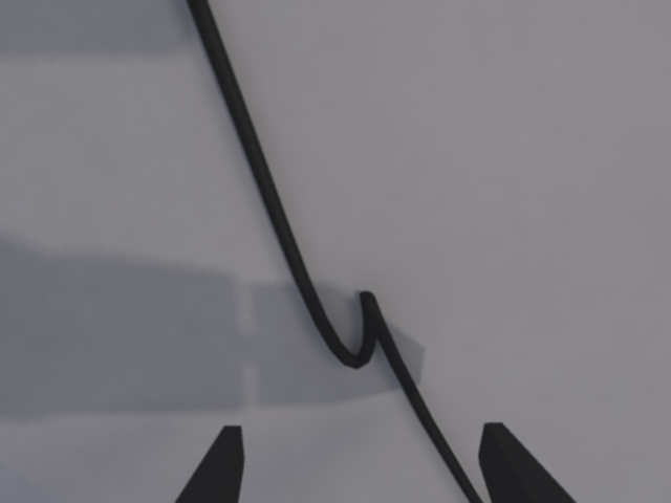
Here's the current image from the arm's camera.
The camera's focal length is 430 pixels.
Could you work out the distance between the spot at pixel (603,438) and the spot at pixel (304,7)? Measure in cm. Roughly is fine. 16 cm
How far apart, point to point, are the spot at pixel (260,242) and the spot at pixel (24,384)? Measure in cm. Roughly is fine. 9 cm
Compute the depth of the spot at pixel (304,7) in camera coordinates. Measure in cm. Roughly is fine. 9 cm
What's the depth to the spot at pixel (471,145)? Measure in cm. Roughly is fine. 10 cm
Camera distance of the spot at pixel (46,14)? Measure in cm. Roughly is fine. 9 cm
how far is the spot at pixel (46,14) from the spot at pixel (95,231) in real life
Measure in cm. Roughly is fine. 5 cm
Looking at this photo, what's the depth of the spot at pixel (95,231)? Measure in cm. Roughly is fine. 11 cm
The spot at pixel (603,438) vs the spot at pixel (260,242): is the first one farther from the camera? yes
